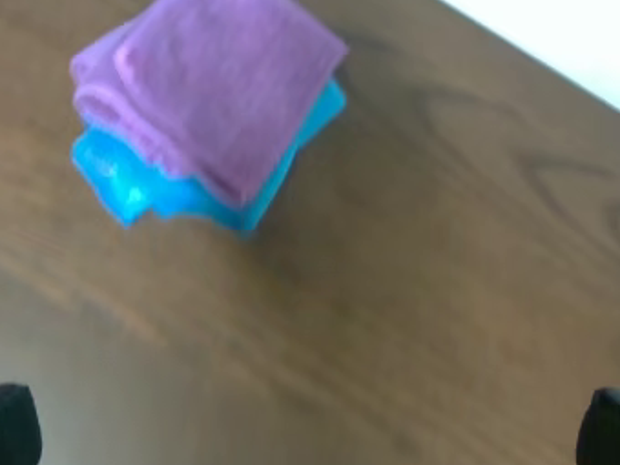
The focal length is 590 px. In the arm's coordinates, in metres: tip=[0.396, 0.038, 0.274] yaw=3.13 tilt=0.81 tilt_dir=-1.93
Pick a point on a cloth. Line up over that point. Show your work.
Cloth: at (203, 77)
Spot straight below the gripper: (136, 393)
Offset right in the image ≈ 0.014 m
Offset up in the image ≈ 0.173 m
Image right, in the arm's axes = (cos(yaw), sin(yaw)) = (cos(3.13), sin(3.13)) = (-1.000, 0.012)
Image up, in the arm's axes = (-sin(yaw), cos(yaw)) = (-0.012, -1.000)
Move = offset right × image right + offset up × image up = 0.014 × (-1.000, 0.012) + 0.173 × (-0.012, -1.000) = (-0.016, -0.173) m
Target = tip + move = (0.396, 0.038) + (-0.016, -0.173) = (0.380, -0.135) m
Length of the move = √((-0.016)² + (-0.173)²) = 0.174 m
Lined up before the move (within 0.02 m)? 0.174 ≥ 0.02, so no
